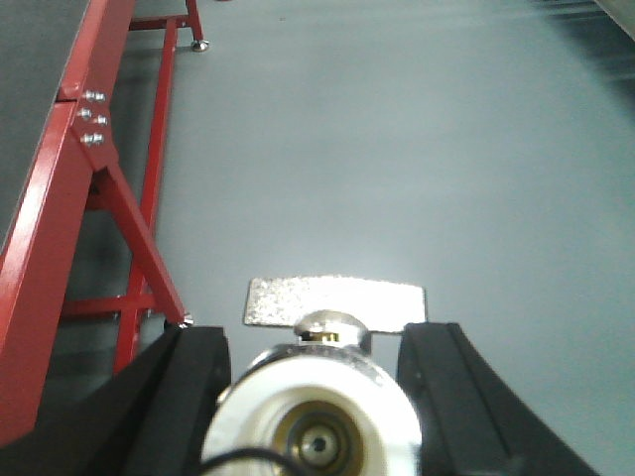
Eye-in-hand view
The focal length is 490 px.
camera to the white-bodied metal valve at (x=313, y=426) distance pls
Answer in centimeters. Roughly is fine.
I'd say 13 centimeters.
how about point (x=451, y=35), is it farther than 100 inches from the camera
no
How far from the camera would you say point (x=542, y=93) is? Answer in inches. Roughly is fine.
It's about 73 inches away.
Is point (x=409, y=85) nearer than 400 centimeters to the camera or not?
yes
